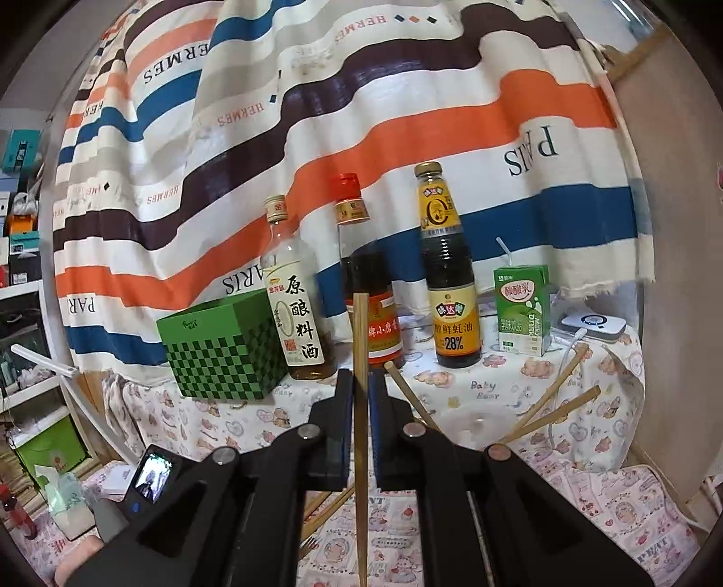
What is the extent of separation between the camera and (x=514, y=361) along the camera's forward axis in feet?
0.957

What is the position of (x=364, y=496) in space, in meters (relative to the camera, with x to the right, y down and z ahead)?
(0.003, 0.099, 0.119)

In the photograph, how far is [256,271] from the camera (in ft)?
1.502

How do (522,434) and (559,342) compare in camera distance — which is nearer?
(522,434)

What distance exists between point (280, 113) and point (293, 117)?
5.2 cm

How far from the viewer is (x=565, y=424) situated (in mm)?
281

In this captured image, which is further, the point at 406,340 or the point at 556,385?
the point at 406,340

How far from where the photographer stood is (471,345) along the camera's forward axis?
0.307 meters

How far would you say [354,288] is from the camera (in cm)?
33.7

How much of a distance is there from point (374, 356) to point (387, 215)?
0.181 metres

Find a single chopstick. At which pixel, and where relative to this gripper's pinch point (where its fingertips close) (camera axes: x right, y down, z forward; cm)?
(360, 342), offset (-0.1, -2.0, -0.7)

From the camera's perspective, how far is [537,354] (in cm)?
28.3

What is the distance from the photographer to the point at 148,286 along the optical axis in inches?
15.72

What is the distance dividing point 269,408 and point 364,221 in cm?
28.8

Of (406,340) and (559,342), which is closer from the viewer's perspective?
(559,342)

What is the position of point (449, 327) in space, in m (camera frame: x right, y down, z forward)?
(0.104, 0.026, 0.307)

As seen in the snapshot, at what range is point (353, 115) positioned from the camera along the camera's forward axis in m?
0.320

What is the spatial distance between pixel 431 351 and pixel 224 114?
1.583 feet

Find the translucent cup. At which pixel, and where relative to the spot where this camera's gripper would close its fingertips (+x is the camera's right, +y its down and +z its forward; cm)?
(470, 422), offset (13.7, 11.0, 17.4)
